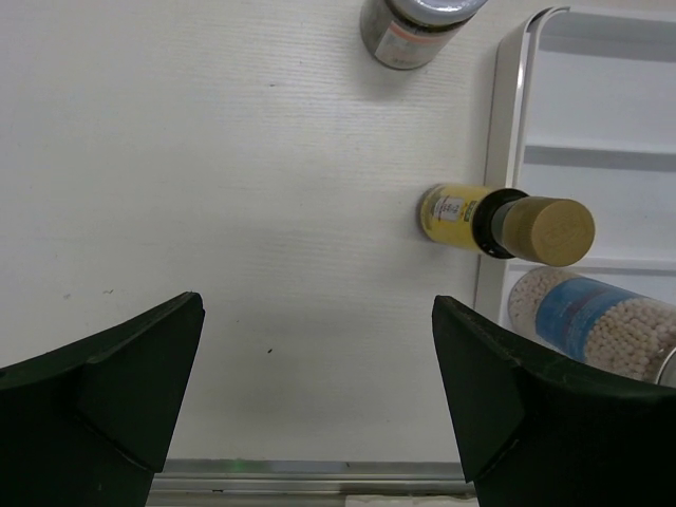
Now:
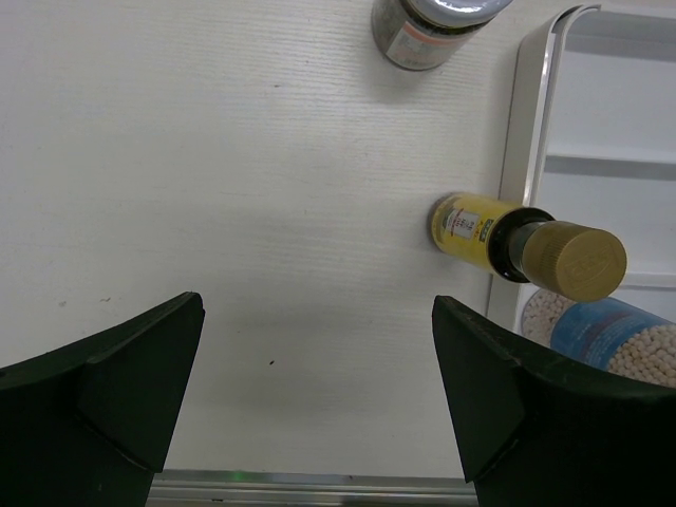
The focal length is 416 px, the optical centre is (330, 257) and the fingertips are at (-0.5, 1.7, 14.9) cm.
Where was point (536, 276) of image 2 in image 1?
[515, 247]
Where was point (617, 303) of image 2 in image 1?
[595, 282]
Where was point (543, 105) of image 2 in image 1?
[521, 99]
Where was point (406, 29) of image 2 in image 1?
[392, 28]
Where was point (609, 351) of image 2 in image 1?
[588, 324]
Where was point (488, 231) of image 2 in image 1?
[472, 212]
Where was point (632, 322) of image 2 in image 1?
[608, 297]
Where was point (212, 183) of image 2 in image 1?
[211, 179]
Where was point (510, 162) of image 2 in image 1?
[493, 154]
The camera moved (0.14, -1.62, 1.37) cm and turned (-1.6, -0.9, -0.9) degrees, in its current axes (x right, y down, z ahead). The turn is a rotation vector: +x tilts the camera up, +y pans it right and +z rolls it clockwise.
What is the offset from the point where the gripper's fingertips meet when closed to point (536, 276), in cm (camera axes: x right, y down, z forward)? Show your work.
Match in image 1: (515, 247)
Lens distortion: small
Corrected for the turn = (515, 247) rotated by (1.6, 0.9, 0.9) degrees = (523, 238)
Disparity in y = 238 - 276 = -38 px
Pixels from centre = 238 - 257 = -19 px
Depth = (focal length × move down - pixels from centre × move ahead) / disparity = (416 × (-1.62) - (-19) × 1.37) / (-38) = (-673.92 - (-26.03)) / (-38) = -647.89 / (-38) = 17.0 cm
Right of the camera = (x - centre x) × depth / focal length = (536 - 330) × 17.0 / 416 = 8.4 cm
Down from the camera = (y - centre y) × depth / focal length = (276 - 257) × 17.0 / 416 = 0.8 cm
Offset = (right, down, depth) - fingertips = (8.4, 0.8, 17.0) - (-0.5, 1.7, 14.9) = (8.9, -0.9, 2.1) cm
Between the fingers? no
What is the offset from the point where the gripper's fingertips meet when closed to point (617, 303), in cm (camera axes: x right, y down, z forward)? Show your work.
Match in image 1: (595, 282)
Lens distortion: small
Corrected for the turn = (595, 282) rotated by (1.6, 0.9, 0.9) degrees = (604, 275)
Disparity in y = 275 - 303 = -28 px
Pixels from centre = 275 - 257 = 18 px
Depth = (focal length × move down - pixels from centre × move ahead) / disparity = (416 × (-1.62) - 18 × 1.37) / (-28) = (-673.92 - 24.66) / (-28) = -698.58 / (-28) = 24.9 cm
Right of the camera ≈ 17.4 cm
Down from the camera ≈ 2.8 cm
Offset = (right, down, depth) - fingertips = (17.4, 2.8, 24.9) - (-0.5, 1.7, 14.9) = (17.9, 1.1, 10.0) cm
Between the fingers? no
